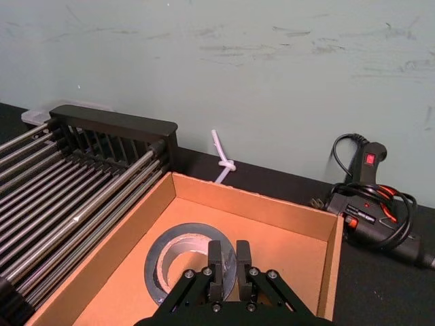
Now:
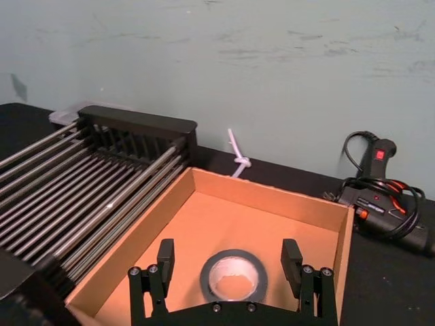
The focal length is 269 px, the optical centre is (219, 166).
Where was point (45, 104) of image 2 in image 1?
[19, 102]
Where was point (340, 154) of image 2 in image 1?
[328, 157]
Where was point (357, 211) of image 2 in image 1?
[347, 219]
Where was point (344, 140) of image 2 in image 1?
[333, 143]
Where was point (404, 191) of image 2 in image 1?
[394, 197]
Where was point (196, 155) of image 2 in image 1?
[177, 159]
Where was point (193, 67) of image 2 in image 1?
[174, 65]
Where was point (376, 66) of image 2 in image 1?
[367, 66]
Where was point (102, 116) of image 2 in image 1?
[76, 117]
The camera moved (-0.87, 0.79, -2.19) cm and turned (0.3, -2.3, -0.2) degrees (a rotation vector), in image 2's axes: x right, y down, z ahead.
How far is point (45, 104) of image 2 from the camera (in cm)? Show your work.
Match in image 1: (19, 102)
Lens distortion: small
With the camera's turn undone = (19, 102) rotated by (-0.3, 2.3, 0.2) degrees = (36, 105)
Parallax in x = 36 - 45 = -9 px, too small to triangulate
Estimated depth ≈ 67.5 cm
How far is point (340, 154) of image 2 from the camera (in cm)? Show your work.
Match in image 1: (328, 157)
Lens distortion: small
With the camera's turn undone = (328, 157) rotated by (-0.3, 2.3, 0.2) degrees = (341, 159)
Parallax in y = 159 - 154 = 5 px, too small to triangulate
Estimated depth ≈ 36.3 cm
